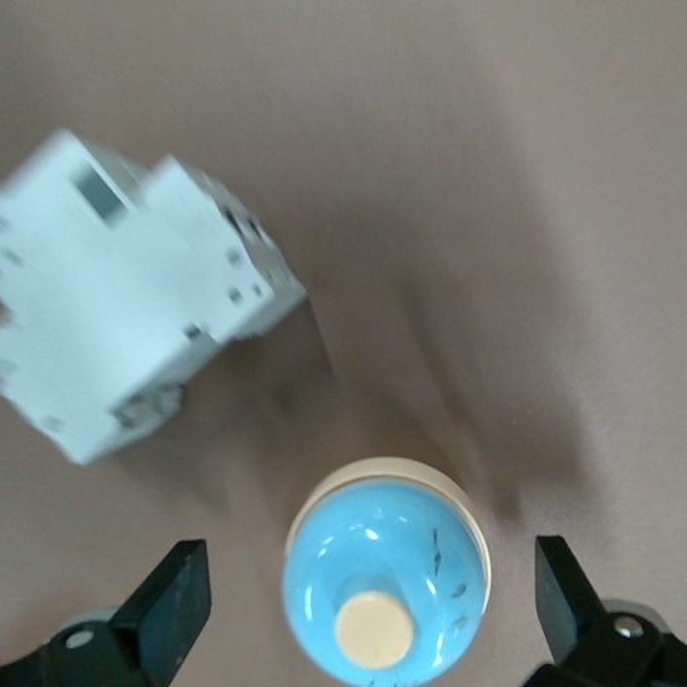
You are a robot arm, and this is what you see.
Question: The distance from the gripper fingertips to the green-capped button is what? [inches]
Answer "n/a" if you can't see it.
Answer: n/a

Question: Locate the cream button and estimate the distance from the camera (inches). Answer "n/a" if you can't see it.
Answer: (x=374, y=633), 5.4 inches

